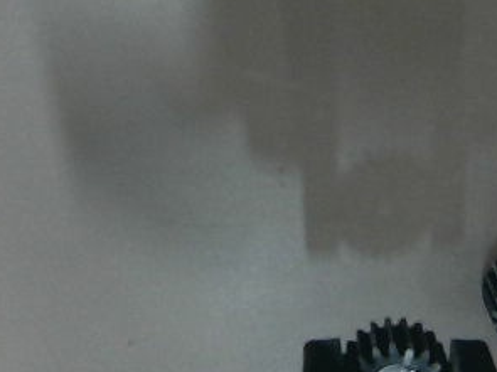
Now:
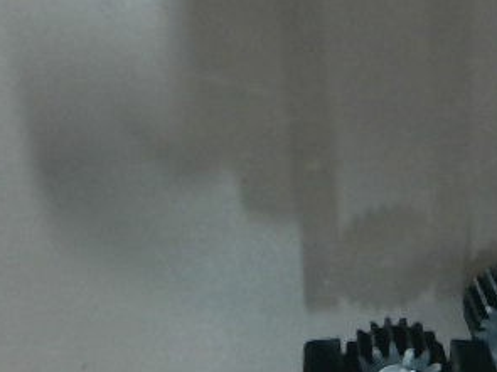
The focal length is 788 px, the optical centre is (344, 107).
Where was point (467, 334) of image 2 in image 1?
[483, 318]
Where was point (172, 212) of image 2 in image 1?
[213, 199]
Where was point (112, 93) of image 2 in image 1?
[161, 88]
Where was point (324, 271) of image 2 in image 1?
[352, 255]
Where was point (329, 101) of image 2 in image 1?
[359, 97]
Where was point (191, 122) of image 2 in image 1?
[232, 115]
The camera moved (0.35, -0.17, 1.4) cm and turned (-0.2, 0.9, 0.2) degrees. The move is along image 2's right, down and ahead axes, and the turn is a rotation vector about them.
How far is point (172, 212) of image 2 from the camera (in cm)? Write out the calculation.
In image 1: (213, 199)
Lens distortion: small
Without the rotation = (213, 199) rotated by (0.2, -0.9, -0.2) degrees = (201, 197)
Shift in x = 201 - 172 = 29 px
Pixels from centre = 201 - 344 = -143 px
Depth = (focal length * move right - pixels from centre * move ahead) / shift = (788 * 0.35 - (-143) * 1.4) / 29 = (275.8 - (-200.2)) / 29 = 476 / 29 = 16.4 cm
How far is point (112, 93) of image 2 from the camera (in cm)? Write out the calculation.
In image 1: (161, 88)
Lens distortion: small
Without the rotation = (161, 88) rotated by (0.2, -0.9, -0.2) degrees = (148, 86)
Shift in x = 148 - 112 = 36 px
Pixels from centre = 148 - 344 = -196 px
Depth = (focal length * move right - pixels from centre * move ahead) / shift = (788 * 0.35 - (-196) * 1.4) / 36 = (275.8 - (-274.4)) / 36 = 550.2 / 36 = 15.3 cm
